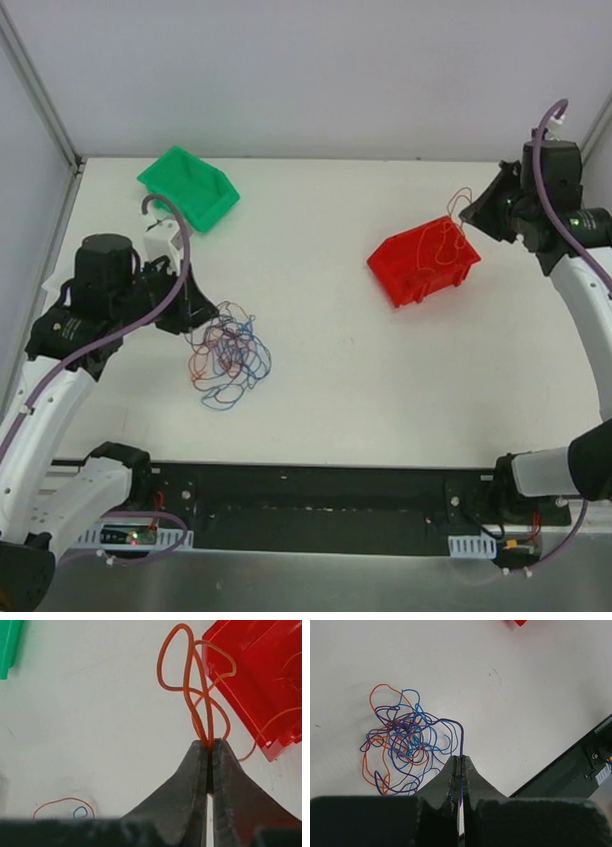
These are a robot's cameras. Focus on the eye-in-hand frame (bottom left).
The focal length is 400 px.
depth reading for the spot at pixel <165, 733> (cm):
48.3
more distant of the spot at pixel <228, 702> / the spot at pixel <104, 627>:
spot at pixel <104, 627>
range to the spot at pixel <181, 714> (cm):
46.6
lens-to-spot at pixel <38, 842> distance (cm):
3.5
camera depth of the spot at pixel <119, 628> (cm):
51.0
depth to the spot at pixel <212, 776> (cm):
10.9
